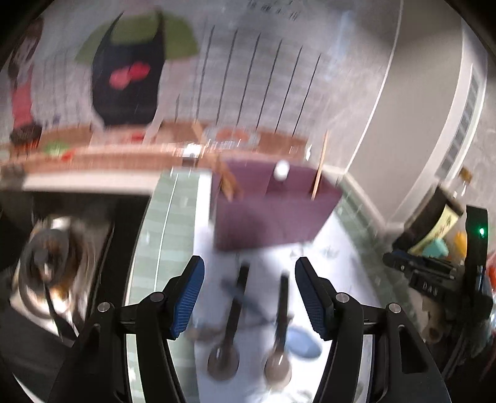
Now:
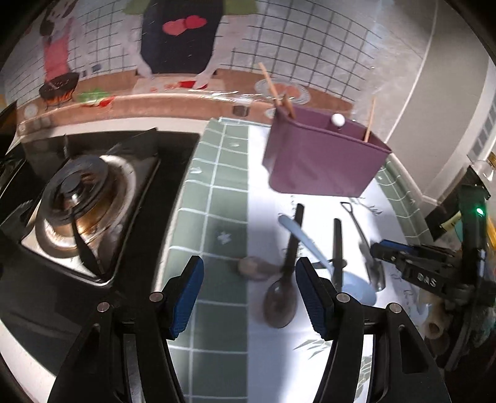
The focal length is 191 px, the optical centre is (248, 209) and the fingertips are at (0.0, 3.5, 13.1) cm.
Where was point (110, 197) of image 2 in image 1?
[76, 265]
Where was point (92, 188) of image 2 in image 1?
[59, 258]
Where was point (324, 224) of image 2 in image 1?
[270, 280]
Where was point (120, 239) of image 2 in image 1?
[88, 306]
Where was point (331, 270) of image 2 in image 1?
[275, 325]
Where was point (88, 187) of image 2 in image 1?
[56, 257]
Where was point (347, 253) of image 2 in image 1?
[294, 306]
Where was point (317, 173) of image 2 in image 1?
[265, 226]
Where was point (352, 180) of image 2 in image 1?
[304, 226]
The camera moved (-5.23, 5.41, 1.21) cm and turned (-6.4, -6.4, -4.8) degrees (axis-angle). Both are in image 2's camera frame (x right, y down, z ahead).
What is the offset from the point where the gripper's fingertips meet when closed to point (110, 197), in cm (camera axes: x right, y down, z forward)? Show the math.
In image 1: (76, 265)
Lens distortion: too large to triangulate
Depth ≈ 19.2 cm
Right of the camera ≈ -17.2 cm
Down from the camera ≈ -1.4 cm
Offset = (right, down, depth) - fingertips = (-17.2, -1.4, 19.2) - (0.0, 3.5, 13.1) = (-17.2, -4.9, 6.1) cm
If I closed now, would that point be between the fingertips? no
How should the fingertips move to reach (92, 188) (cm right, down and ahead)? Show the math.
In image 1: (59, 258)
Lens distortion: too large to triangulate
Depth ≈ 16.8 cm
Right of the camera ≈ -18.4 cm
Down from the camera ≈ -2.5 cm
Offset = (right, down, depth) - fingertips = (-18.4, -2.5, 16.8) - (0.0, 3.5, 13.1) = (-18.4, -6.0, 3.7) cm
If I closed now, would that point be between the fingertips? no
